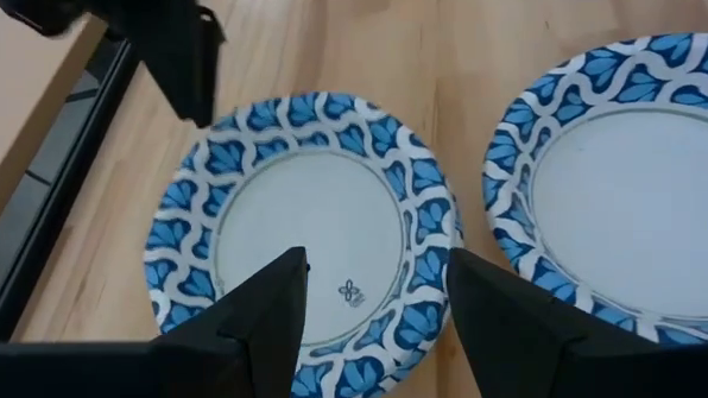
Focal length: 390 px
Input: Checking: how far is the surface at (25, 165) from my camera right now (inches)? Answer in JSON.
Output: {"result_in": 17.9}
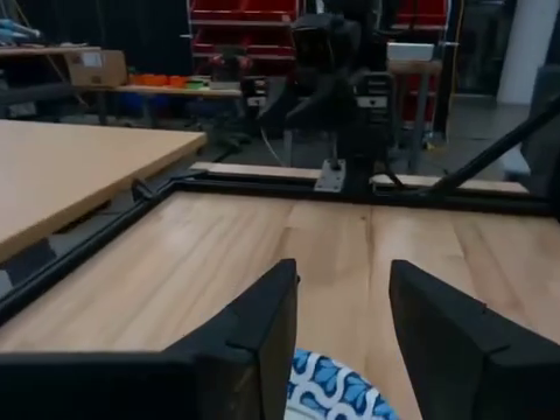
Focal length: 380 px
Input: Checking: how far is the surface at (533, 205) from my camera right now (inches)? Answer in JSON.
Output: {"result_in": 25.5}
